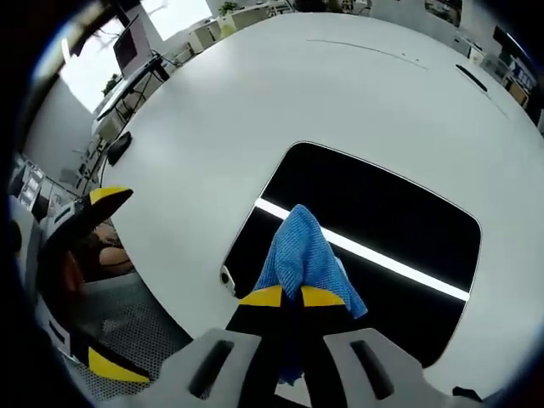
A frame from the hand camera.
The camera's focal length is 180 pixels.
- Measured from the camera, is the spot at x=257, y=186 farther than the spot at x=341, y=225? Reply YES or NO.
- YES
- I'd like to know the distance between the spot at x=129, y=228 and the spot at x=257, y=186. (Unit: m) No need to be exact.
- roughly 0.22 m
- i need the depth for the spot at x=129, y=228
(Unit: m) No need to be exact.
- roughly 0.20 m
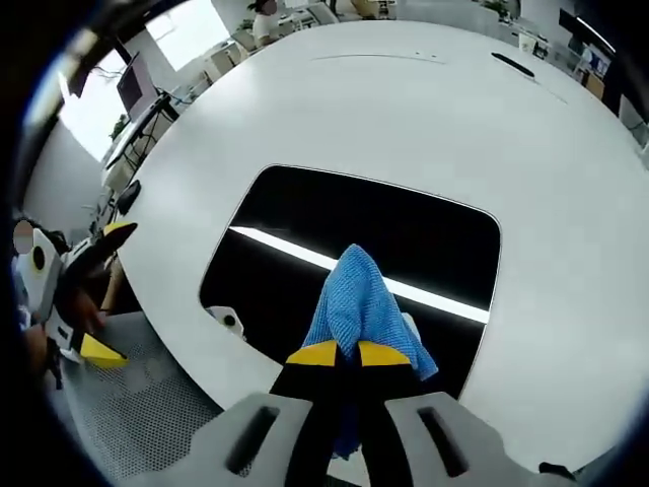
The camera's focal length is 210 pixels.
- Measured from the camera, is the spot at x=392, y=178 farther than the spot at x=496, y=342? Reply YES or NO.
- YES
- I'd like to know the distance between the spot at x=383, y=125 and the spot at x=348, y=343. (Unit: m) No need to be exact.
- roughly 0.21 m
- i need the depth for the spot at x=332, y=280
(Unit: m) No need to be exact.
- roughly 0.12 m
